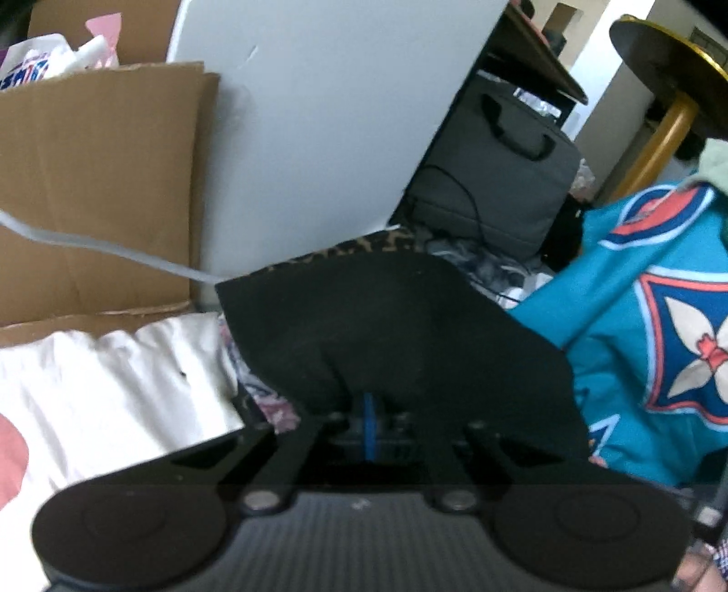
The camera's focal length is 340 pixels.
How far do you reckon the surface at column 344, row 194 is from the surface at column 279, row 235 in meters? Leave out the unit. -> 0.067
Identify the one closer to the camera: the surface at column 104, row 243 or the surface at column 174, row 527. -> surface at column 174, row 527
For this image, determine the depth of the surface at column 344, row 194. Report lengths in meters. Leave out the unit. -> 0.286
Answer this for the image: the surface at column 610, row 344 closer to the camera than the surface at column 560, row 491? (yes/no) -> No.
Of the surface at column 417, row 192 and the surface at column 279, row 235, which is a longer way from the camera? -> surface at column 417, row 192
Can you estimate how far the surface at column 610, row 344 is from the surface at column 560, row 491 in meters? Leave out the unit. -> 0.277
